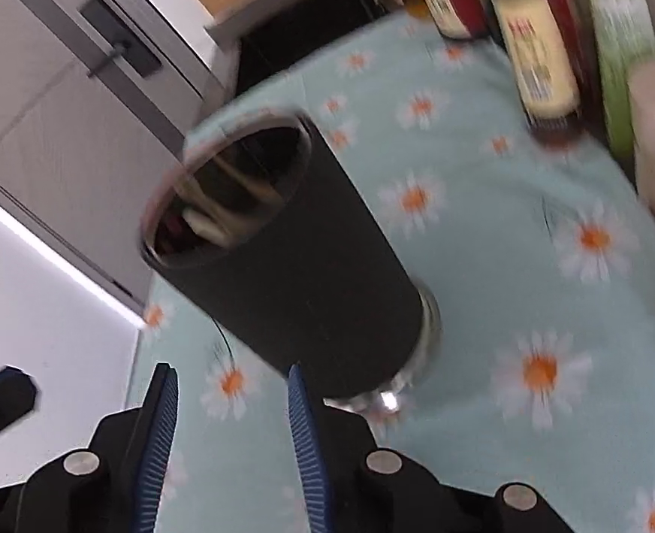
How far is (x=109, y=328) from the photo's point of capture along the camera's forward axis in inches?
67.23

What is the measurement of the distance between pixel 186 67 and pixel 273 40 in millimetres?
277

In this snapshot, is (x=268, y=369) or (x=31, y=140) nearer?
(x=268, y=369)

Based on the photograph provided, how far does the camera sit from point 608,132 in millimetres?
289

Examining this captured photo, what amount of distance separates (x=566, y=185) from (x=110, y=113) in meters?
1.25

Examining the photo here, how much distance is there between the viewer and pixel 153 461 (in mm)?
85

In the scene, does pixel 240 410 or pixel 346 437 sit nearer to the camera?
pixel 346 437

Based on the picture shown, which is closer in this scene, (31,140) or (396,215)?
(396,215)

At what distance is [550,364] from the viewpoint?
0.24m

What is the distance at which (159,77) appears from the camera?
3.711 ft

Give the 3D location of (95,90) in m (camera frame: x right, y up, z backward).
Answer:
(-0.643, 0.511, -1.127)

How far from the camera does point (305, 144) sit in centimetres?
20.1

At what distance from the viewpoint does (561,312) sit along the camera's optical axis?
26.0 cm

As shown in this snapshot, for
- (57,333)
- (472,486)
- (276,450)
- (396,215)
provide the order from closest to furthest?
(472,486) < (276,450) < (396,215) < (57,333)

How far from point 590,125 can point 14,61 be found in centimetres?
137.0

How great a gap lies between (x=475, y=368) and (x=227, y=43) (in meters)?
0.99

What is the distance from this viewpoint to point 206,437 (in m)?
0.33

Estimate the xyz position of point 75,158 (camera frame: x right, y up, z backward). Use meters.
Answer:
(-0.784, 0.349, -1.274)

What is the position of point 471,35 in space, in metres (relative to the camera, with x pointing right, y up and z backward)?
(0.175, 0.256, -0.462)

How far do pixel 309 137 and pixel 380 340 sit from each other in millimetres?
118

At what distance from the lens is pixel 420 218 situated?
366 millimetres

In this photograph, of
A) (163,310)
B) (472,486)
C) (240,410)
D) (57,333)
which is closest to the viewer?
(472,486)

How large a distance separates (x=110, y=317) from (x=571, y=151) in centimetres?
180.5
